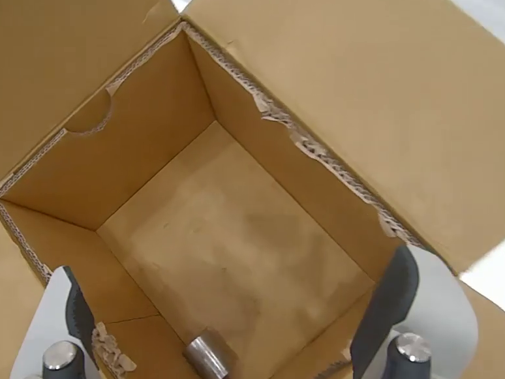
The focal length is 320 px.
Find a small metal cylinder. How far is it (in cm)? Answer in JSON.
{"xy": [208, 353], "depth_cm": 33.9}
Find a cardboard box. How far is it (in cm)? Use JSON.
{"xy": [225, 166], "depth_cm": 41.0}
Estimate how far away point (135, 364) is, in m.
0.249
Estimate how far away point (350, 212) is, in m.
0.270
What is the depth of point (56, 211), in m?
0.338
